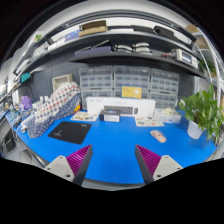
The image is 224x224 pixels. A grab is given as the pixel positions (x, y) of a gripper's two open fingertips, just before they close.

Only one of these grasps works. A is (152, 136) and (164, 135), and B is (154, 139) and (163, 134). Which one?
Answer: B

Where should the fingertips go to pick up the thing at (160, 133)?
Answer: [[156, 140], [164, 134]]

